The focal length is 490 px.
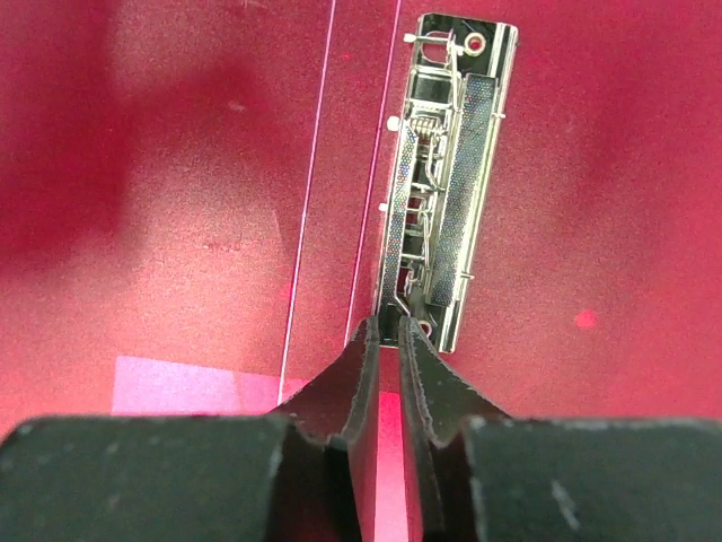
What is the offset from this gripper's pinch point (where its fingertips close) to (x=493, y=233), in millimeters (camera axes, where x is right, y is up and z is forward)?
(32, 30, 1)

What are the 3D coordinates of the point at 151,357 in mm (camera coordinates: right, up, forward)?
(-66, -27, 158)

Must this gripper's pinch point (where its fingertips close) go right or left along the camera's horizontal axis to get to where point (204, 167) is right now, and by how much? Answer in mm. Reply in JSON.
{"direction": "left", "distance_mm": 55}

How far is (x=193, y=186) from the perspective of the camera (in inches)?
5.84

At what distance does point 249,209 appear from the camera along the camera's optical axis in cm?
14.9

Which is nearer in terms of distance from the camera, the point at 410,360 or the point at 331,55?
the point at 410,360

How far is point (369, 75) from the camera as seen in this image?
0.465 feet

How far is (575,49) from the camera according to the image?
14.0 centimetres

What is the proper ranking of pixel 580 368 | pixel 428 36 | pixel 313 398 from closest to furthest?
pixel 313 398 < pixel 428 36 < pixel 580 368

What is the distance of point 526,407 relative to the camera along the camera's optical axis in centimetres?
16.1

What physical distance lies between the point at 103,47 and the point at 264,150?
0.052m

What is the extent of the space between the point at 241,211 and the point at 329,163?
3.0cm

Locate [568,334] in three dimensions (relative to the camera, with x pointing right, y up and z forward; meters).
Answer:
(0.068, -0.021, 0.156)

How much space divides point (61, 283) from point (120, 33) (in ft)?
0.248

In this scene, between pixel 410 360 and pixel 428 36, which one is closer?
pixel 410 360

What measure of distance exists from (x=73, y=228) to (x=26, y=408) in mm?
61

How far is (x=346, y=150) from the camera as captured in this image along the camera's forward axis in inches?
5.74

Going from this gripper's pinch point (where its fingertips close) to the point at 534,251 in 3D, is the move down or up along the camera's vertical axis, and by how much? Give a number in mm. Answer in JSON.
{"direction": "up", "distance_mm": 24}

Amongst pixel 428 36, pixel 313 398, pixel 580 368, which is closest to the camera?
pixel 313 398

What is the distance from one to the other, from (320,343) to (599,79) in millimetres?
118

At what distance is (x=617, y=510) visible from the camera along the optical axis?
29mm

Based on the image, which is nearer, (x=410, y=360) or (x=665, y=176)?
(x=410, y=360)

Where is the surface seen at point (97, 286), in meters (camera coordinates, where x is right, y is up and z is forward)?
(-0.080, -0.005, 0.154)

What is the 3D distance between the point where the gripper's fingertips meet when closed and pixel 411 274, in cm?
1.8

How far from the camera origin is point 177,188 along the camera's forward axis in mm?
148

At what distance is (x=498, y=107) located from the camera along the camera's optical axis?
14.0 cm

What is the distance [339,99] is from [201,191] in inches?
1.93
